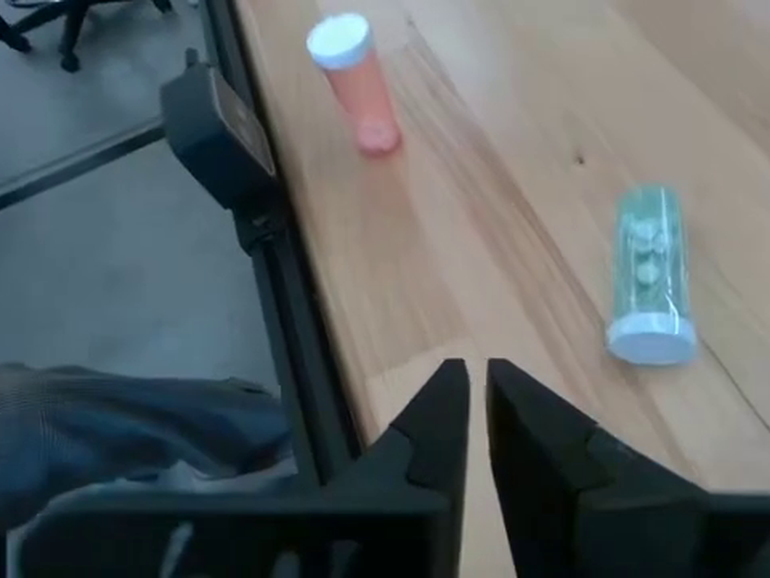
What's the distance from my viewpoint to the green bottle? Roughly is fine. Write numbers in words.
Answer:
Seventeen centimetres.
